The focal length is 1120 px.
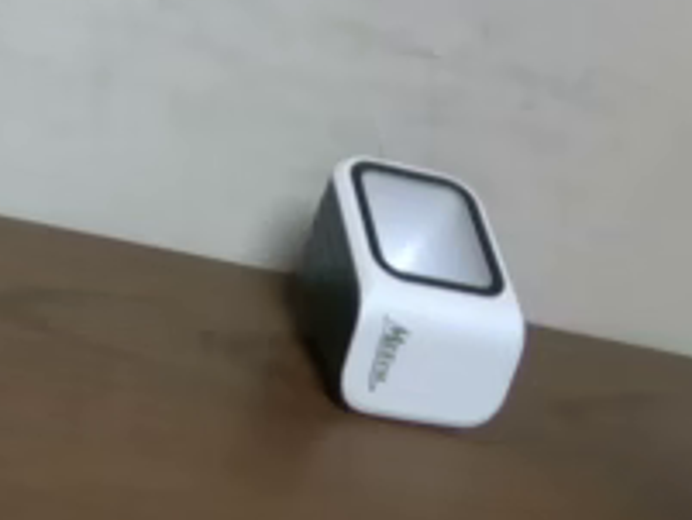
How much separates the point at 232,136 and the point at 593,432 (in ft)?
0.81

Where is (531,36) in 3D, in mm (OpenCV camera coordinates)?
(95, -117, 638)

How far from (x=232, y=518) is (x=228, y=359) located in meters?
0.13

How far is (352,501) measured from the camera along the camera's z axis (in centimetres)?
46.3

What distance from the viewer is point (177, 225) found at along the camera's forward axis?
627mm

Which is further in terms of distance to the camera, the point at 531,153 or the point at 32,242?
the point at 531,153

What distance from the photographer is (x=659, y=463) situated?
604 mm

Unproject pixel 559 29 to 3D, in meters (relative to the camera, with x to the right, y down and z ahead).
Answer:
(0.109, -0.120, 0.641)

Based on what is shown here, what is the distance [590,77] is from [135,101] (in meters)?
0.25

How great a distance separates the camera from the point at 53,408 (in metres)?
0.44

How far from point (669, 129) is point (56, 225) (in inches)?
13.79

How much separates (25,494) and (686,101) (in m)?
0.45

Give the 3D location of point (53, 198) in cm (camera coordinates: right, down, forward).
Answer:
(-16.0, -3.4, 60.1)

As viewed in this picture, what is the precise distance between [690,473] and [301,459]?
239mm

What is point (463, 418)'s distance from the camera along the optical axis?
543mm

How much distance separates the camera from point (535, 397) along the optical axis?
627mm

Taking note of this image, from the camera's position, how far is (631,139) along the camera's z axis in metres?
0.68

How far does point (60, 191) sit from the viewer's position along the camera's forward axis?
1.974 ft

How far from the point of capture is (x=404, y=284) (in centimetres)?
51.4
